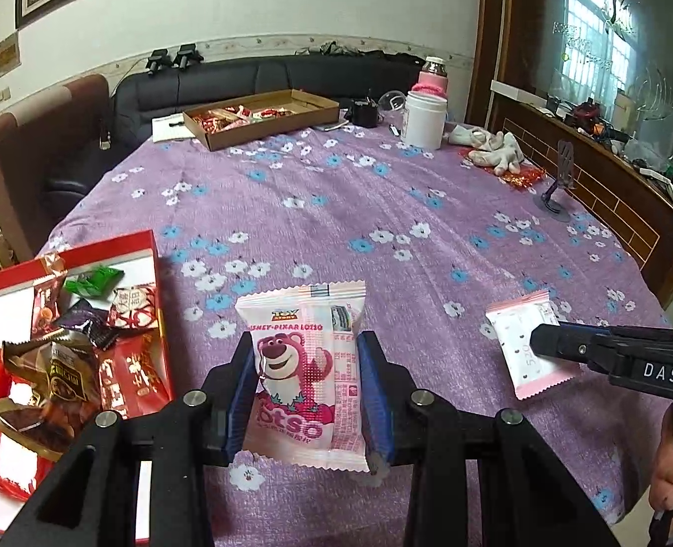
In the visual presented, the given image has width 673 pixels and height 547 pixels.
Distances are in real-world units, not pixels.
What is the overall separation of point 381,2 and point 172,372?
1979 millimetres

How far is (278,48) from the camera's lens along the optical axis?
135.1 cm

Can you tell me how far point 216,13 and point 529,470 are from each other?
1935mm

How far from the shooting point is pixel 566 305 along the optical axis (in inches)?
10.67

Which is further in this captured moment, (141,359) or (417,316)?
(417,316)

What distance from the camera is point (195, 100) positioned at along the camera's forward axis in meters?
1.229

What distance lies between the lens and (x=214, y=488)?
13.5 centimetres

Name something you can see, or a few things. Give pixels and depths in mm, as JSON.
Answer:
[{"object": "pink Lotso snack packet", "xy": [305, 367], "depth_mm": 101}, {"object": "white jar", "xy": [424, 118], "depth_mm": 510}, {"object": "small stand", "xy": [560, 182], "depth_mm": 395}, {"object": "purple flowered tablecloth", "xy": [347, 213], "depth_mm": 356}, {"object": "pink bottle", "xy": [434, 78], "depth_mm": 546}, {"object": "red box", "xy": [143, 252], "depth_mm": 257}]

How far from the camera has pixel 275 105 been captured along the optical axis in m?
0.682

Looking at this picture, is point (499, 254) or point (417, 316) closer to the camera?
point (417, 316)

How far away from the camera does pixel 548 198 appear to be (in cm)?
44.7

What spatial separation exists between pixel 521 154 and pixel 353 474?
2.228ft

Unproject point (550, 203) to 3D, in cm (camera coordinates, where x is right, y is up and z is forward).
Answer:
(39.6, 12.0, 45.0)

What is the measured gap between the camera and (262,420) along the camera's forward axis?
98mm

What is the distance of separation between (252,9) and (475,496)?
1.943 metres

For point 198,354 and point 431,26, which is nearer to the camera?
point 198,354

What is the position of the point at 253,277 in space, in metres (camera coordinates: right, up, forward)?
(-0.074, -0.004, 0.268)

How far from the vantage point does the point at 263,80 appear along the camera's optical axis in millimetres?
1266
